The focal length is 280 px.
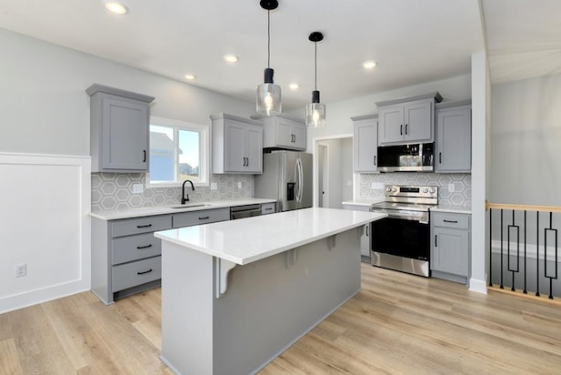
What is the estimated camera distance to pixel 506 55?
10.4ft

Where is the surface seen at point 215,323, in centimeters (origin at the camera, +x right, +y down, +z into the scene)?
(-37, 77, 157)

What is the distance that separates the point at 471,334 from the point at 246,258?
213 centimetres

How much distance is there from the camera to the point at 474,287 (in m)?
3.08

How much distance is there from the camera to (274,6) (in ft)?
7.25

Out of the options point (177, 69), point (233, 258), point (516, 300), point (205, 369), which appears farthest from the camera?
point (177, 69)

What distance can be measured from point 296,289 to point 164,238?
1085 millimetres

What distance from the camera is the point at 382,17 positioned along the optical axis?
237 cm

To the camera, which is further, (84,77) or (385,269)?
(385,269)

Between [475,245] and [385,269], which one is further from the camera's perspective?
[385,269]

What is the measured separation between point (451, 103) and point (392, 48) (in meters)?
1.19

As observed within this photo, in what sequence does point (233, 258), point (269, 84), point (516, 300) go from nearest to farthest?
1. point (233, 258)
2. point (269, 84)
3. point (516, 300)

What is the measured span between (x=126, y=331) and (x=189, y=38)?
8.98 ft

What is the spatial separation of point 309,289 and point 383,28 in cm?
245

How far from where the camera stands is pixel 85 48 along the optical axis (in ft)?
9.88

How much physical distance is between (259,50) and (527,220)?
435 cm

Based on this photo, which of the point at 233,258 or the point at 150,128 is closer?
the point at 233,258

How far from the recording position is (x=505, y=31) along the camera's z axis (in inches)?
106

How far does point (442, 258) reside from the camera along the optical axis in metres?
3.40

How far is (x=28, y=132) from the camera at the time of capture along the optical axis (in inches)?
109

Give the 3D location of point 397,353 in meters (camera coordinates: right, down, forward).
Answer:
(0.86, 1.21, 1.99)

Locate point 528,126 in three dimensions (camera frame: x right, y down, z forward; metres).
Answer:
(3.52, -0.87, 3.85)

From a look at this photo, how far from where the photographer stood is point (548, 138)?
3.72m
